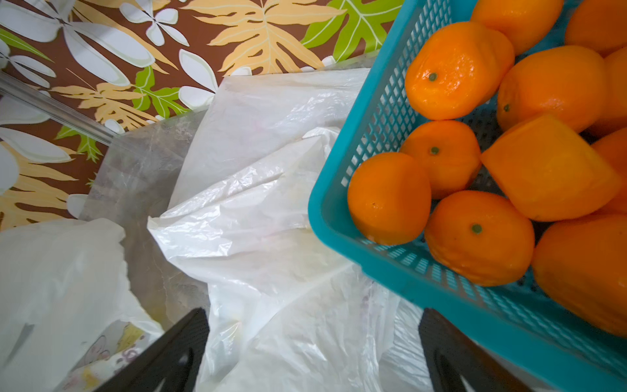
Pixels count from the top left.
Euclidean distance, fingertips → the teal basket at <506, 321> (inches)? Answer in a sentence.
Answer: Measured at the fingertips, my distance to the teal basket at <506, 321> is 4 inches.
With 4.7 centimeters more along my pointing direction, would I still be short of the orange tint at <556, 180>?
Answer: Yep.
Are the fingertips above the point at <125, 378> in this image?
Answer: Yep.
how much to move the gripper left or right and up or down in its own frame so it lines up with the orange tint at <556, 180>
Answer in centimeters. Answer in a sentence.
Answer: In the gripper's frame, pointing the fingers straight at the orange tint at <556, 180> calls for a shift of 16 centimeters to the right and 3 centimeters up.
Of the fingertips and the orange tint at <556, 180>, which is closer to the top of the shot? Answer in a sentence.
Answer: The orange tint at <556, 180> is nearer the top of the shot than the fingertips.
